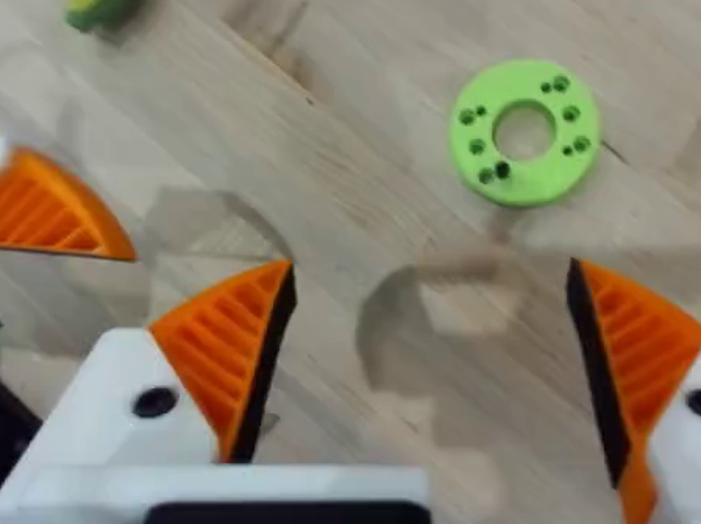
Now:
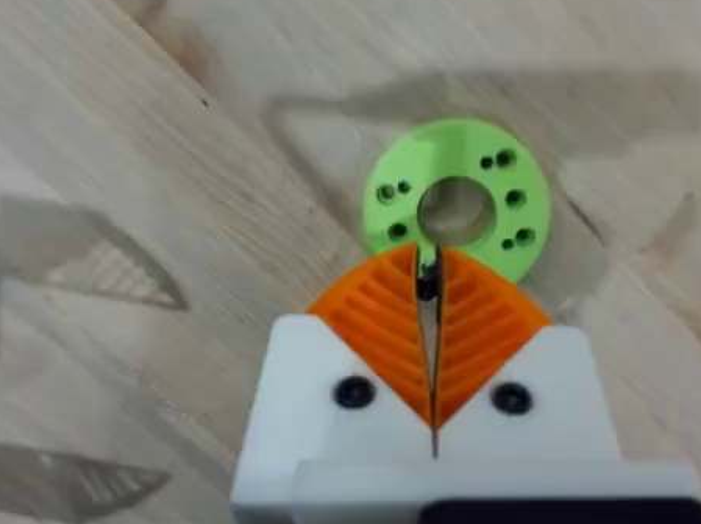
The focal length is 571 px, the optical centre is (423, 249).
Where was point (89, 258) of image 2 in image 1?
[221, 229]
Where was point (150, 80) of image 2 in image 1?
[269, 90]
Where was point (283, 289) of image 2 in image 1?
[371, 238]
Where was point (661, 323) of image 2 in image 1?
[699, 233]
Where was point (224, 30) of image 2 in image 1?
[320, 48]
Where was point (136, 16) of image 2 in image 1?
[265, 51]
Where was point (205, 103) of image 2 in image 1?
[310, 102]
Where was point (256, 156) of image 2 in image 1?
[346, 135]
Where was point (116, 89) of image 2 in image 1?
[244, 100]
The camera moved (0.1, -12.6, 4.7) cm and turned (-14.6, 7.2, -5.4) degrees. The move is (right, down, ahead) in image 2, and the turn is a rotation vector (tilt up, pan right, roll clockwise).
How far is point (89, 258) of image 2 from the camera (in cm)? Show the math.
Match in image 1: (221, 229)
Lens distortion: small
Corrected for the turn = (221, 229) rotated by (14.6, -7.2, 5.4) degrees = (134, 48)
Disparity in y = 48 - 258 = -210 px
Pixels from centre = 48 - 249 = -201 px
Depth = (focal length * move down - pixels from centre * move ahead) / disparity = (571 * (-12.6) - (-201) * 4.7) / (-210) = (-7194.6 - (-944.7)) / (-210) = -6249.9 / (-210) = 29.8 cm
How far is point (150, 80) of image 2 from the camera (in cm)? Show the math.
Match in image 1: (269, 90)
Lens distortion: small
Corrected for the turn = (269, 90) rotated by (14.6, -7.2, 5.4) degrees = (191, -116)
Disparity in y = -116 - 80 = -196 px
Pixels from centre = -116 - 249 = -365 px
Depth = (focal length * move down - pixels from centre * move ahead) / disparity = (571 * (-12.6) - (-365) * 4.7) / (-196) = (-7194.6 - (-1715.5)) / (-196) = -5479.1 / (-196) = 28.0 cm
